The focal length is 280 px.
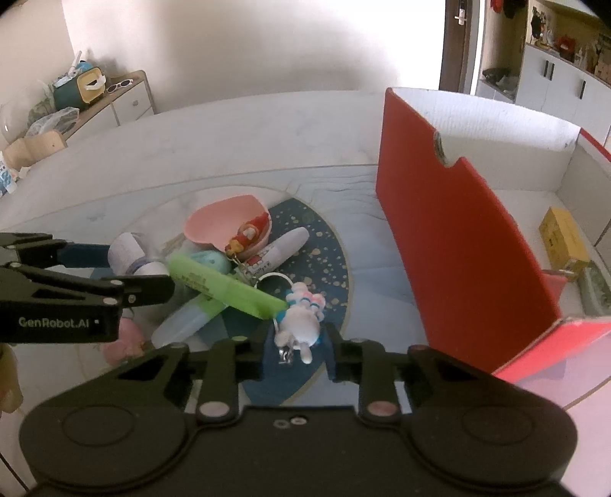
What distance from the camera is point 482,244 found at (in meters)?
0.11

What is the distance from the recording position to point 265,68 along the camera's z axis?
3.131 ft

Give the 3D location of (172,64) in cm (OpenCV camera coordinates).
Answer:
(-53.0, -82.0, 88.4)

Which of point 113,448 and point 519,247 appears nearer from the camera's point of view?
point 113,448

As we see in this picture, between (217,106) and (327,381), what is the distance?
51.6 centimetres

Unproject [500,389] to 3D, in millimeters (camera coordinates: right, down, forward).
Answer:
(53, 33, 56)

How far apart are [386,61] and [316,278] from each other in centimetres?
116.0

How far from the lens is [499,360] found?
0.09m

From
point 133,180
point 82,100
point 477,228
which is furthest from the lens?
point 82,100

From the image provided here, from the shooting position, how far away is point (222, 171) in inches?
12.59

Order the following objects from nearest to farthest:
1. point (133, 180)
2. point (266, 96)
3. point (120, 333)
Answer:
1. point (120, 333)
2. point (133, 180)
3. point (266, 96)

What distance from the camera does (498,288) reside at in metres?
0.10

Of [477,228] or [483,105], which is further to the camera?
[483,105]

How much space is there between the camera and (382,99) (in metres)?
0.45

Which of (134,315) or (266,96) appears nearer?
(134,315)

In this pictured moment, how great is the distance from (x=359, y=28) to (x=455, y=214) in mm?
1138

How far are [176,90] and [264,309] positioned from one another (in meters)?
1.23

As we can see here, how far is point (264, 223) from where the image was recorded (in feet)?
0.70

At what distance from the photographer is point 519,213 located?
0.24 m

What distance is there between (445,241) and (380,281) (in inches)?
2.82

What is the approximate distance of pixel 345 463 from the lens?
0.136 ft

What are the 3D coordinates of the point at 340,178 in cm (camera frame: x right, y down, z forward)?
(4.2, -9.0, 29.2)

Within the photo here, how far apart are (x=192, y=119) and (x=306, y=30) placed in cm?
77.3
